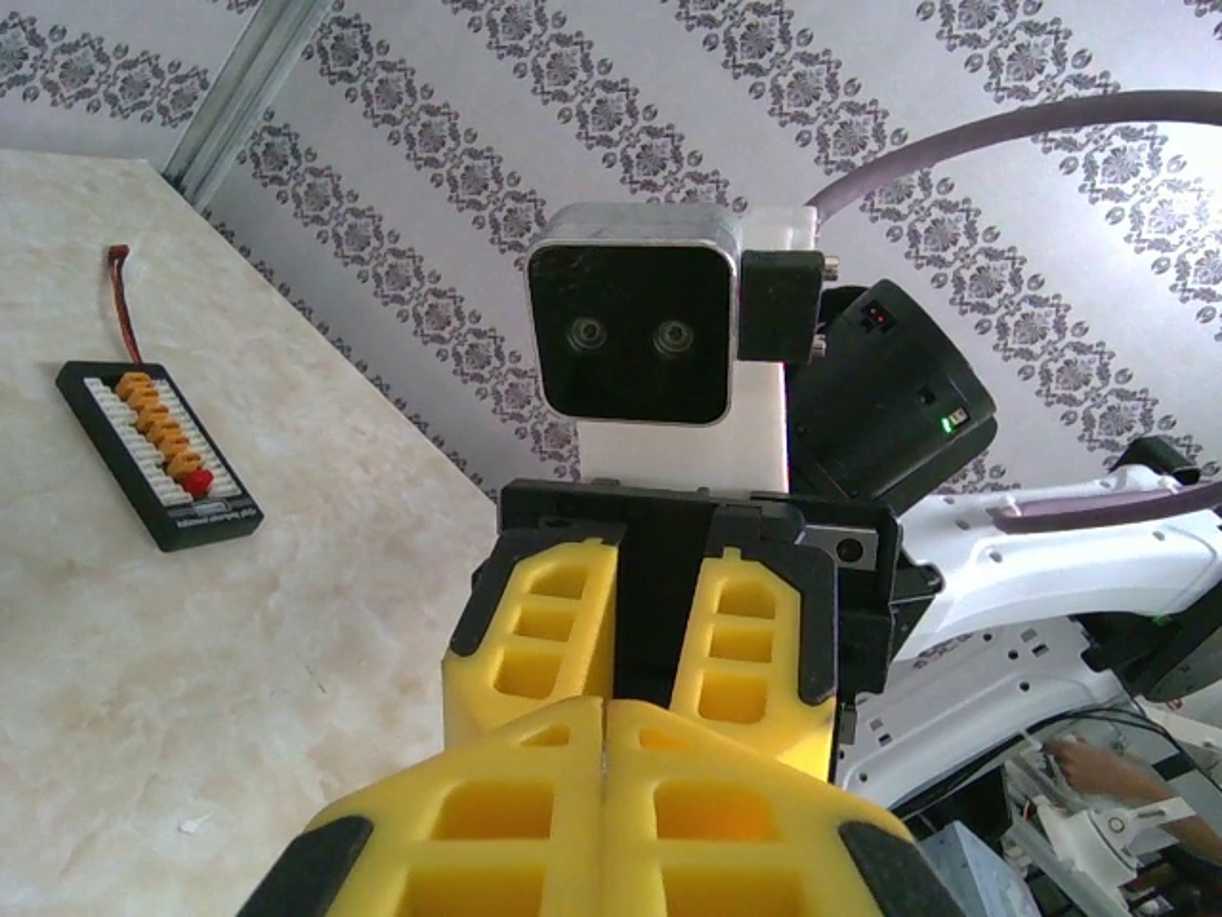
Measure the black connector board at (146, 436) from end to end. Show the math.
Actual span ≈ 14.5 cm
Opposite edges: (97, 363), (218, 541)
Span in pixels = √((218 - 97)² + (541 - 363)²) = 215 px
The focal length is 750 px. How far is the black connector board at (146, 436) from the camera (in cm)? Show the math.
Distance from the camera = focal length × actual span / span in pixels = 750 × 14.5 / 215 = 50.6 cm
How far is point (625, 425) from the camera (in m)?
0.185
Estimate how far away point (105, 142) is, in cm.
69.3
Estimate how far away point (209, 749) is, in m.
0.388
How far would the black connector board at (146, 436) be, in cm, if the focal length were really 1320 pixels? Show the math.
Distance from the camera = focal length × actual span / span in pixels = 1320 × 14.5 / 215 = 89.0 cm
